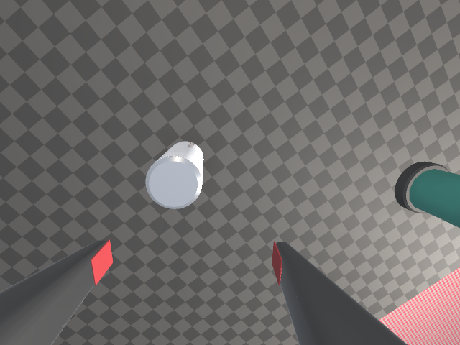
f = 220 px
up or down in the cam view to aim at the can seen at (176,176)
Shift up.

If the end effector travels 2 inches straight along where it's pointed, does it stop short of the can seen at (176,176)? Reply YES or NO.
YES

For the hand to aim right at the point at (226,114), up or down according to its camera?
Up in the wrist-cam view.

